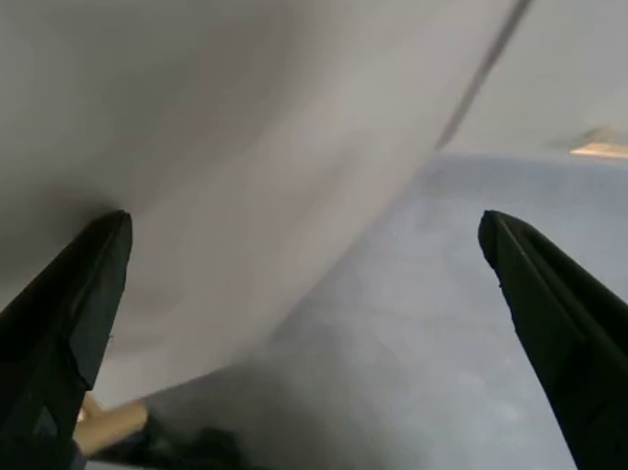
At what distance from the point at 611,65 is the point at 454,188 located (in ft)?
1.16

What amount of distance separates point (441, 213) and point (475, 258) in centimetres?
8.7

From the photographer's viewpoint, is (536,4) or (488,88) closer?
(536,4)

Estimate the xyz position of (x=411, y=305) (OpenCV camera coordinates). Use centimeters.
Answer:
(14.8, 10.8, 72.8)

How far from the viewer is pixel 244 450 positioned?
0.70m

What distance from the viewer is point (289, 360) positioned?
28.22 inches

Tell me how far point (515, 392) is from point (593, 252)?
243 millimetres

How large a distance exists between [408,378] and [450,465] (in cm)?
12.9

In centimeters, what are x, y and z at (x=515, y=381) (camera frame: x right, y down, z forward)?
(29.1, 21.4, 69.9)

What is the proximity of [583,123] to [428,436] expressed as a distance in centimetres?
46.2

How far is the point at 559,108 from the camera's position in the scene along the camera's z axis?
487 millimetres

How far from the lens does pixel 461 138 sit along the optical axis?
581 mm

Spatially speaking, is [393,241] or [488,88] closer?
[488,88]

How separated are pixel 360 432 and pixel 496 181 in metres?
0.44

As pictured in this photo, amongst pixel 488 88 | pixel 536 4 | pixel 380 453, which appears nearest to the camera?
pixel 536 4

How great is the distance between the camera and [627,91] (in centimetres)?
44.6

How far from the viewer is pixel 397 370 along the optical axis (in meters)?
0.71

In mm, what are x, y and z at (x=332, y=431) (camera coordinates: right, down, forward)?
(26, 293, 694)

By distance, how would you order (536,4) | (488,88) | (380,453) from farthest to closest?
(380,453), (488,88), (536,4)

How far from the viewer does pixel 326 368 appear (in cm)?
71.2

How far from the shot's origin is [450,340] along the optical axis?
28.14 inches

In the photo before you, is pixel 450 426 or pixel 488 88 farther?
pixel 450 426

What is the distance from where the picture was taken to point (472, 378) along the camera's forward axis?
0.70 m
